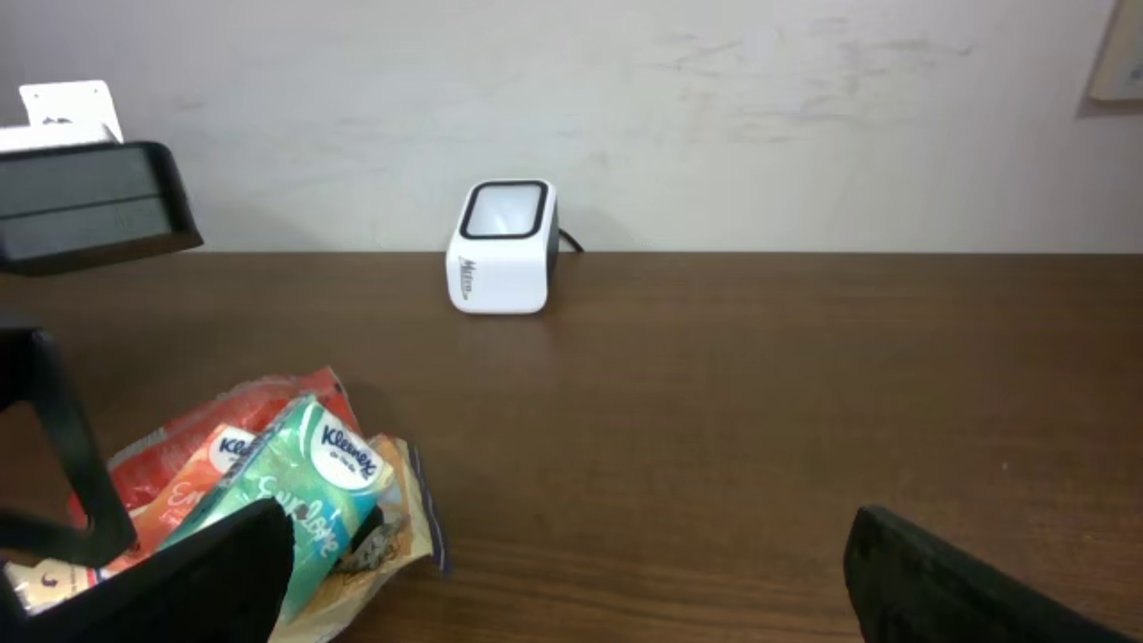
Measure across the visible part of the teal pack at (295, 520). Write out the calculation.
Actual size: about 5.5 cm
Opposite edges: (233, 467), (338, 556)
Size in pixels = sqrt((338 - 233)^2 + (556 - 467)^2) = 138 px
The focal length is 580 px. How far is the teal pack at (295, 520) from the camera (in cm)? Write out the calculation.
Depth = focal length * actual size / size in pixels = 580 * 5.5 / 138 = 23.1 cm
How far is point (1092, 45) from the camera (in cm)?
47.6
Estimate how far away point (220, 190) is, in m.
0.685
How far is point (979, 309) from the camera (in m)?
0.477
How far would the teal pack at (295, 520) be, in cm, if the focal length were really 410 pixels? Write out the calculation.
Depth = focal length * actual size / size in pixels = 410 * 5.5 / 138 = 16.3 cm
